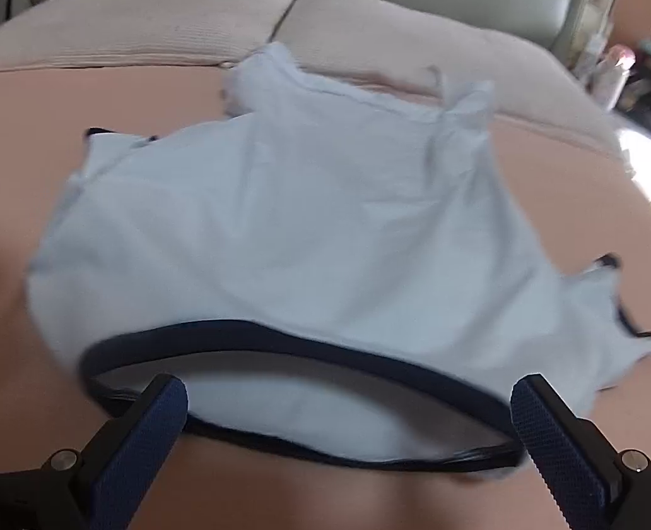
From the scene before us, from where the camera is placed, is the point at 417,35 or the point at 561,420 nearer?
the point at 561,420

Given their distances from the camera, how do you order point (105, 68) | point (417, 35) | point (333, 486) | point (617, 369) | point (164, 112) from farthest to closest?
point (417, 35)
point (105, 68)
point (164, 112)
point (617, 369)
point (333, 486)

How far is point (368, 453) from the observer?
16.2cm

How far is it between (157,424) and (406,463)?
12.3cm

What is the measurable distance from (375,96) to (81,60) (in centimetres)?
45.4

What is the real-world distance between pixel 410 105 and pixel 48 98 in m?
0.488

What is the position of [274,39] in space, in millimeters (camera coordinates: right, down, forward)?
(-83, -341, 521)

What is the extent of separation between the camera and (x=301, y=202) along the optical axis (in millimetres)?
263

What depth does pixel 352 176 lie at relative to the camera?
308 millimetres

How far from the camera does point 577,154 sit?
51.1 cm

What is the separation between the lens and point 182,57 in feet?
1.543

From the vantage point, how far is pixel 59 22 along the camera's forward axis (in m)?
0.485

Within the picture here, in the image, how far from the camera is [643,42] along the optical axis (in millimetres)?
797

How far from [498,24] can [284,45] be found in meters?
0.587

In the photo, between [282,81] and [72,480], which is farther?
[282,81]

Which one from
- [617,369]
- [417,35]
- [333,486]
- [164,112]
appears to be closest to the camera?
[333,486]

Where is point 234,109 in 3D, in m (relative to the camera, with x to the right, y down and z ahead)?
(-0.097, -0.161, 0.378)

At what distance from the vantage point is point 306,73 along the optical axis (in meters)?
0.453

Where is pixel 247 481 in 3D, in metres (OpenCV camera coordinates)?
(-0.036, 0.096, 0.152)

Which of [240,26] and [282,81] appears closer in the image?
[282,81]

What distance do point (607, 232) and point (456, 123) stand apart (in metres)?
0.218

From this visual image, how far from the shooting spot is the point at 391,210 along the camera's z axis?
0.912 ft

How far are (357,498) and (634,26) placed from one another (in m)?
1.472
